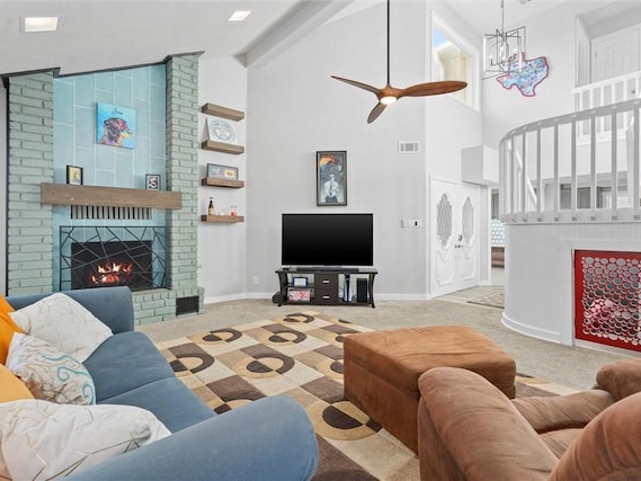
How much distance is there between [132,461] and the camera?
0.61m

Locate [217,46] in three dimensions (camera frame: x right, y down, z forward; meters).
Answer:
(-1.35, -2.57, 4.67)

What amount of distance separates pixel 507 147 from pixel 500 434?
378 cm

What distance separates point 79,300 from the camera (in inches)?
84.9

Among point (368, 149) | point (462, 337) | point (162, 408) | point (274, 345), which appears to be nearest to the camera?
point (162, 408)

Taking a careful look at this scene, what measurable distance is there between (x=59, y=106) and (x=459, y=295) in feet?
19.3

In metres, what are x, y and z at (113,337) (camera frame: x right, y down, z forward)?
(-1.22, 0.57, 2.09)

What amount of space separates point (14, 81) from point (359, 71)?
4.24m

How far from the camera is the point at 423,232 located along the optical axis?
17.3 feet

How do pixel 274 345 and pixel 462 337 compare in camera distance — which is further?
pixel 274 345

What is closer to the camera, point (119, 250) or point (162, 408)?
point (162, 408)

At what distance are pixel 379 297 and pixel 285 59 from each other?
396cm

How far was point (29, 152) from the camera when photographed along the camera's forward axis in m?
3.53

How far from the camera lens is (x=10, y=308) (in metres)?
1.82

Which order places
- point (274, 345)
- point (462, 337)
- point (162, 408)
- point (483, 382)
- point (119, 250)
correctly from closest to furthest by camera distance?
1. point (483, 382)
2. point (162, 408)
3. point (462, 337)
4. point (274, 345)
5. point (119, 250)

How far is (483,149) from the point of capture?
5975 mm

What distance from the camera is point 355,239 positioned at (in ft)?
16.2

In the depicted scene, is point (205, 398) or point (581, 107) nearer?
point (205, 398)

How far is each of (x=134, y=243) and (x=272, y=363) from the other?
2.65m

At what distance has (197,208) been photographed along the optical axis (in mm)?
4760

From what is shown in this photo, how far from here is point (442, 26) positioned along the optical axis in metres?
5.94

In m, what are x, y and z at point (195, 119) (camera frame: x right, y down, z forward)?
(-1.62, -1.57, 4.59)

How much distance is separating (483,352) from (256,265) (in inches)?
161
